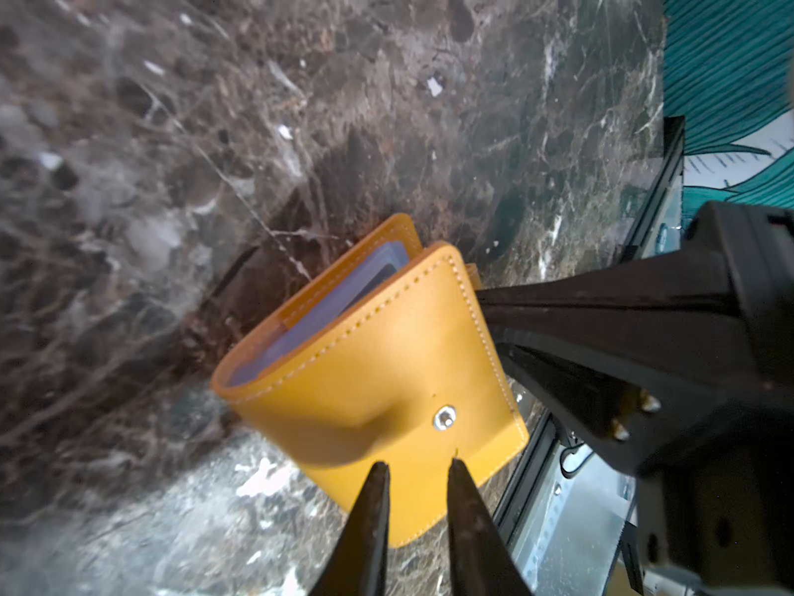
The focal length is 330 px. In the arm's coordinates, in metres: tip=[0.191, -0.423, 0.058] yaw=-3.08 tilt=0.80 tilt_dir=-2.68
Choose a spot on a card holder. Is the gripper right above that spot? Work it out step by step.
Card holder: at (347, 402)
Going straight down, the gripper lands at: (399, 470)
Offset right in the image: about -0.015 m
Offset up in the image: about 0.024 m
Image right, in the arm's axes = (cos(yaw), sin(yaw)) = (cos(-3.08), sin(-3.08)) = (-0.998, -0.062)
Image up, in the arm's axes = (-sin(yaw), cos(yaw)) = (0.062, -0.998)
Move = offset right * image right + offset up * image up = -0.015 * (-0.998, -0.062) + 0.024 * (0.062, -0.998) = (0.016, -0.023) m
New position = tip + move = (0.191, -0.423) + (0.016, -0.023) = (0.207, -0.446) m
Length of the move = sqrt(0.016^2 + (-0.023)^2) = 0.028 m
Lined up (within 0.02 m)? 0.028 >= 0.02, so no
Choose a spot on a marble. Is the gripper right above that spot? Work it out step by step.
Marble: at (182, 145)
Going straight down, the gripper lands at: (399, 470)
Offset right in the image: about -0.039 m
Offset up in the image: about 0.085 m
Image right, in the arm's axes = (cos(yaw), sin(yaw)) = (cos(-3.08), sin(-3.08)) = (-0.998, -0.062)
Image up, in the arm's axes = (-sin(yaw), cos(yaw)) = (0.062, -0.998)
Move = offset right * image right + offset up * image up = -0.039 * (-0.998, -0.062) + 0.085 * (0.062, -0.998) = (0.044, -0.082) m
New position = tip + move = (0.191, -0.423) + (0.044, -0.082) = (0.235, -0.505) m
Length of the move = sqrt(0.044^2 + (-0.082)^2) = 0.093 m
Lined up (within 0.02 m)? 0.093 >= 0.02, so no
